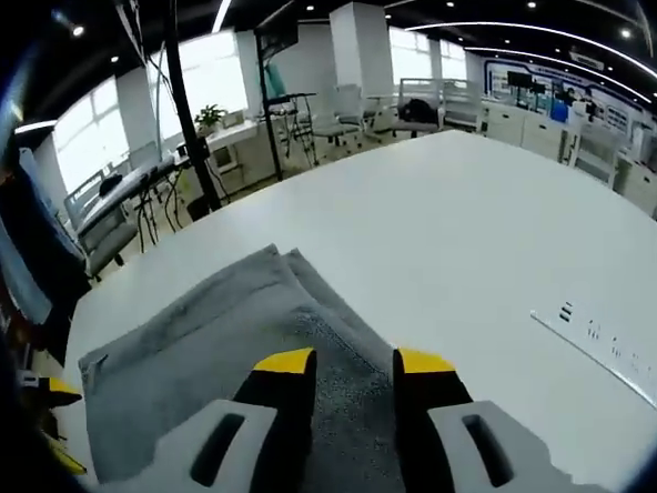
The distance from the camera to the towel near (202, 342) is 0.183 m.
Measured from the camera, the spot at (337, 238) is 0.275 m away.
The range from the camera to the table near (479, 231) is 0.240 m.
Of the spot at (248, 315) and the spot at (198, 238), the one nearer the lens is the spot at (248, 315).
